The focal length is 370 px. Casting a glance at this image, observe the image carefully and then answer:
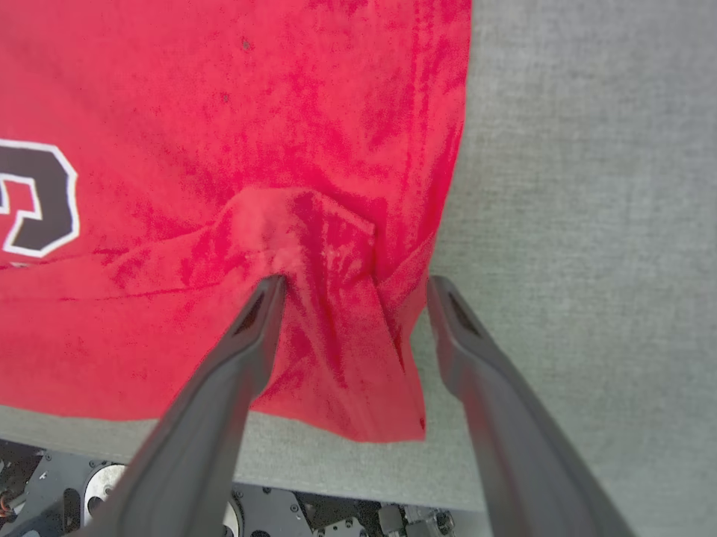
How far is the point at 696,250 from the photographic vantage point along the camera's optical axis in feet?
0.397

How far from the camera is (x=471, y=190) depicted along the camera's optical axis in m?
0.123

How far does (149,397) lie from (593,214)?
0.590 feet

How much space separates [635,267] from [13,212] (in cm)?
23.0

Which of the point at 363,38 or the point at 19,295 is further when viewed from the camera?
the point at 19,295

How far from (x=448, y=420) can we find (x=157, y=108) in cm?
15.5

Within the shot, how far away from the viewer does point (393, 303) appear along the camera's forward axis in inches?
5.04

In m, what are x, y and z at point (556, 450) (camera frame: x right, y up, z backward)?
(0.034, -0.031, -0.062)

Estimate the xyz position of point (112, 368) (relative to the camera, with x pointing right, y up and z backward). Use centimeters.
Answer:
(-10.0, -4.1, -14.5)

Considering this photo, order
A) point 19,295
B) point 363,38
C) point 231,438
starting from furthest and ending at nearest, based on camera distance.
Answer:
point 19,295, point 363,38, point 231,438

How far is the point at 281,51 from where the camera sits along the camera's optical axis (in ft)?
0.386

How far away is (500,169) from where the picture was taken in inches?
4.80

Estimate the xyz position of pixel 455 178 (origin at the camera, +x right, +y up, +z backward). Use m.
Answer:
(0.033, 0.030, -0.123)

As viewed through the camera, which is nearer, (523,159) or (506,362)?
(506,362)

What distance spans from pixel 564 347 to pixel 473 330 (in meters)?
0.064

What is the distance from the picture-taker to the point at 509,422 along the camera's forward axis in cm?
6.8

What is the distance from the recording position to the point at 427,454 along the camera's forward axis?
0.469 feet

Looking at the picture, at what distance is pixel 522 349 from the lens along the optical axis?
0.428ft

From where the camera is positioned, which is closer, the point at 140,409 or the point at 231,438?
the point at 231,438

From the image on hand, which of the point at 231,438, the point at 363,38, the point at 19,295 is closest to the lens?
the point at 231,438

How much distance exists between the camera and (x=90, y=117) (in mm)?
126

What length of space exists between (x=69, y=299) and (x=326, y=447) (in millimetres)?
118

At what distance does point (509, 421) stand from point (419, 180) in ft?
0.257
